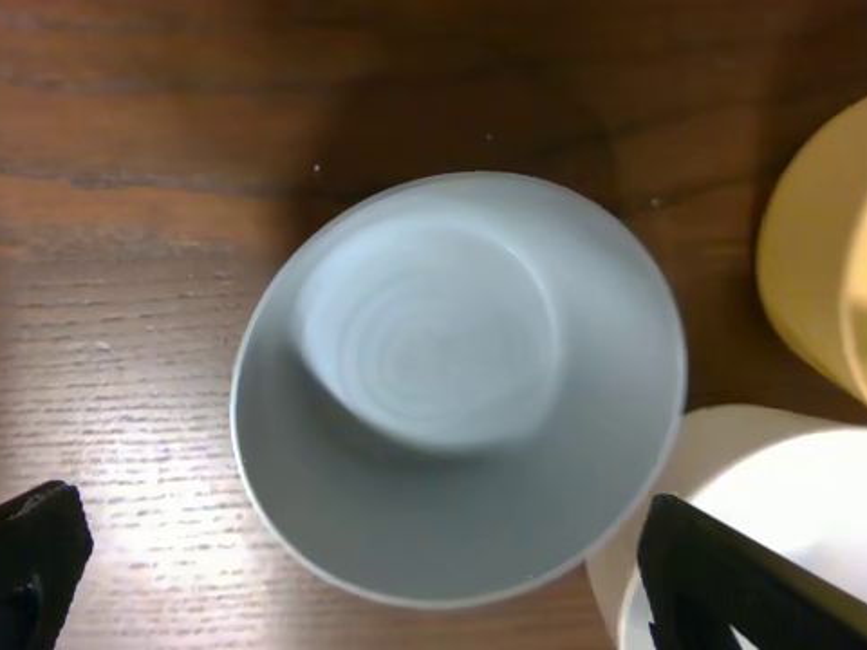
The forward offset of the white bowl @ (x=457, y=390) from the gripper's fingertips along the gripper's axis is 10.0 centimeters.
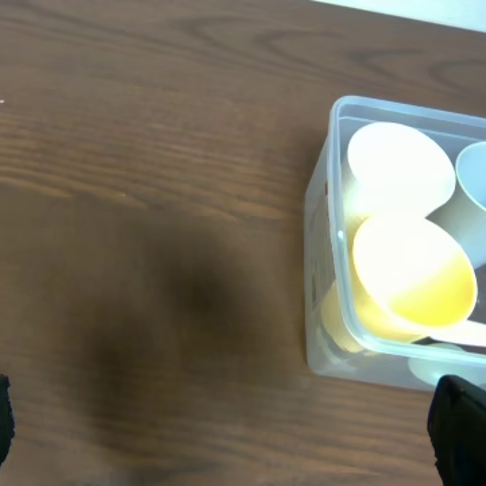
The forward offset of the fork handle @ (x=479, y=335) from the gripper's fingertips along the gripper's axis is 19.9 centimeters.
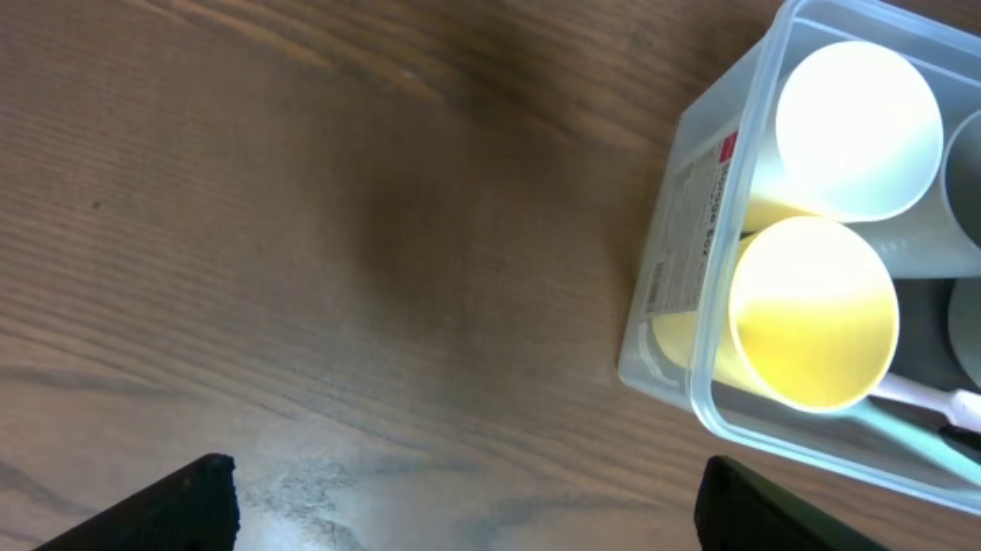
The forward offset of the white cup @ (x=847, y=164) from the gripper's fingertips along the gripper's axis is 15.2 centimeters.
